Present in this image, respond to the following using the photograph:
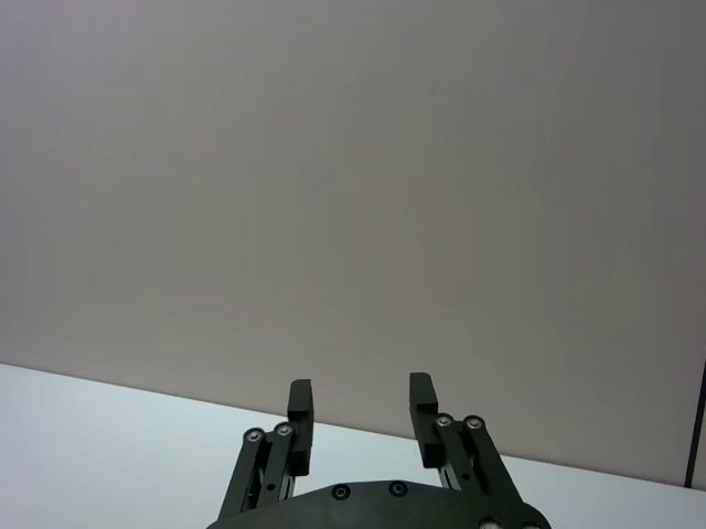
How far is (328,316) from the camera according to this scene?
17.74 inches

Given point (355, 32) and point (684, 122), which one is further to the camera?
point (355, 32)

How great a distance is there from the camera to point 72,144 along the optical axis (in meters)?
0.498

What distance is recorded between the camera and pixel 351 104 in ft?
1.182

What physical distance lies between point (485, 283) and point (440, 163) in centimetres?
10.9

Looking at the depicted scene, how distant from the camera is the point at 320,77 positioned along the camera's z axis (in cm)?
36.2

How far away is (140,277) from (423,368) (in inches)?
14.21

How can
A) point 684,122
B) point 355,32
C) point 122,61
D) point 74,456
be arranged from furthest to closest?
point 74,456 > point 122,61 > point 355,32 > point 684,122

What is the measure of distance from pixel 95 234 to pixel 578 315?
54.4cm

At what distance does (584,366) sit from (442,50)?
0.280 m

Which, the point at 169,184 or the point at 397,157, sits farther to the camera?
the point at 169,184

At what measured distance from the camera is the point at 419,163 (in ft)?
1.168

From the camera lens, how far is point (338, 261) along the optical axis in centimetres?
42.1

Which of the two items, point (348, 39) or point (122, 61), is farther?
point (122, 61)

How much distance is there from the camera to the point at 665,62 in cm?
27.2

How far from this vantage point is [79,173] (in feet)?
1.674

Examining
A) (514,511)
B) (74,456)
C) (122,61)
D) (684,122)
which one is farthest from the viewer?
(74,456)

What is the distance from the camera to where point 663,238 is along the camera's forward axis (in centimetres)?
30.7

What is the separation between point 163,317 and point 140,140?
0.220 m

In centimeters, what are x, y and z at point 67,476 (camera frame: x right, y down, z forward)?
(-30.7, 23.0, 46.7)

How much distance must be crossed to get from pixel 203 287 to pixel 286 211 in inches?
6.18

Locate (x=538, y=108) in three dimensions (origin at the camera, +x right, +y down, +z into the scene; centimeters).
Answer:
(13.5, -11.2, 30.8)

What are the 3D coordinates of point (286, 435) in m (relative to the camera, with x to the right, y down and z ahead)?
(-0.020, 0.054, 0.137)
